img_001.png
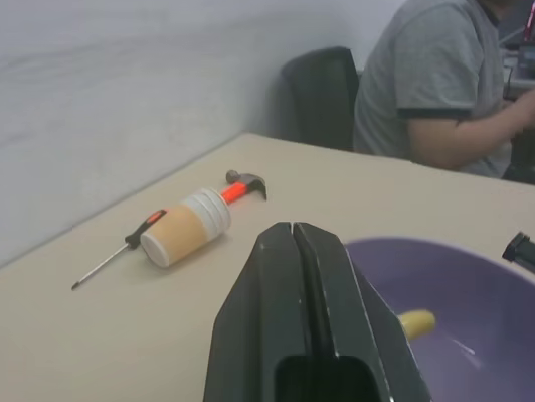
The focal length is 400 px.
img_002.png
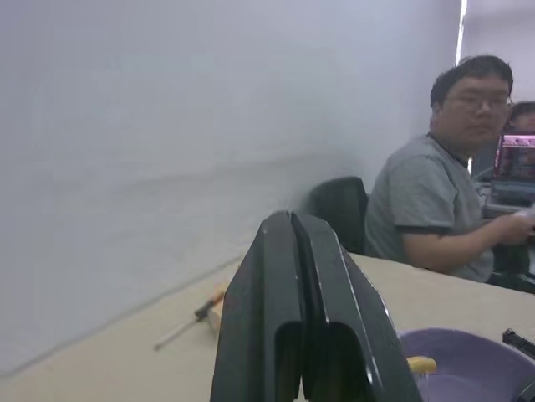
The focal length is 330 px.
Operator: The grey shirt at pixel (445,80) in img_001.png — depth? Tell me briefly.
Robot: Roughly 78.0 cm from the viewpoint.
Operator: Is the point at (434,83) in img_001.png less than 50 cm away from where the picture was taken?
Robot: no
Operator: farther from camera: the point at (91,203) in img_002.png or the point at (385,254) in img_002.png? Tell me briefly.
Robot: Looks like the point at (385,254) in img_002.png.
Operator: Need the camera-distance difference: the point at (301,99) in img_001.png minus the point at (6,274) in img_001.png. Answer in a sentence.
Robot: The point at (301,99) in img_001.png is farther by 43.1 cm.
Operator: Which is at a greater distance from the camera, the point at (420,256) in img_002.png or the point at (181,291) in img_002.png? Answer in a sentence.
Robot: The point at (420,256) in img_002.png is farther.
